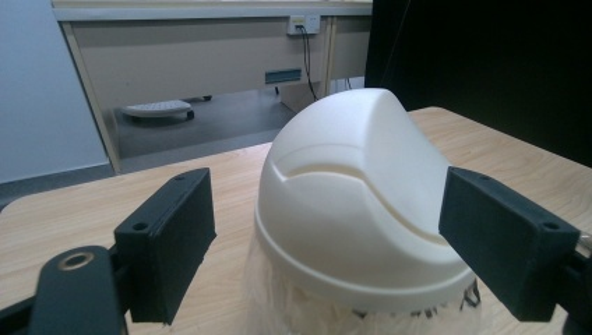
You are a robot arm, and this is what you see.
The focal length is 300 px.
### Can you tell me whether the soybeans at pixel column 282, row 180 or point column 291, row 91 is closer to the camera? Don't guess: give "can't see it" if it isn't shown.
can't see it

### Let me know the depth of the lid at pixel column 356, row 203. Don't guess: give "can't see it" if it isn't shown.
Estimated at 12.8 cm.

